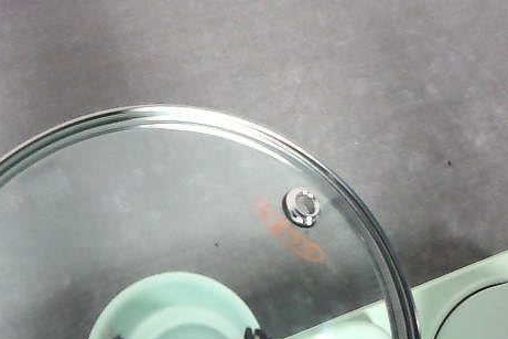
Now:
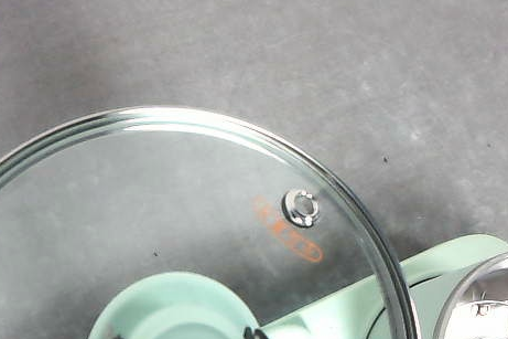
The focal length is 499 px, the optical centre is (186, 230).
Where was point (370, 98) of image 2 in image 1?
[436, 101]
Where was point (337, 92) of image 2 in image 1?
[403, 92]
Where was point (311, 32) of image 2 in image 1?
[379, 31]
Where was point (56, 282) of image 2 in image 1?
[120, 265]
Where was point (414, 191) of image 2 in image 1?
[477, 196]
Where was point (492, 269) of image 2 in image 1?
out of view
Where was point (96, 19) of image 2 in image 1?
[166, 8]
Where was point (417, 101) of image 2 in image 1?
[483, 106]
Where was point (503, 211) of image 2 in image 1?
out of view
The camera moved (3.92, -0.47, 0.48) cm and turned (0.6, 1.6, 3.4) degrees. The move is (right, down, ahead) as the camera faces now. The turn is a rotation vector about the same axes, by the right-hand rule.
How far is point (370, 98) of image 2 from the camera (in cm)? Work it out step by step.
Same point in image 1: (436, 101)
Lens distortion: small
Without the rotation = (436, 101) rotated by (-0.6, -1.6, -3.4) degrees = (410, 94)
Shift in x = 410 - 370 = 40 px
Pixels from centre = 410 - 186 = 224 px
Depth = (focal length * move right - pixels from centre * move ahead) / shift = (499 * 3.92 - 224 * 0.48) / 40 = (1956.08 - 107.52) / 40 = 1848.56 / 40 = 46.2 cm
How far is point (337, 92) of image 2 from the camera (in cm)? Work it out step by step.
Same point in image 1: (403, 92)
Lens distortion: small
Without the rotation = (403, 92) rotated by (-0.6, -1.6, -3.4) degrees = (378, 87)
Shift in x = 378 - 337 = 41 px
Pixels from centre = 378 - 186 = 192 px
Depth = (focal length * move right - pixels from centre * move ahead) / shift = (499 * 3.92 - 192 * 0.48) / 41 = (1956.08 - 92.16) / 41 = 1863.92 / 41 = 45.5 cm
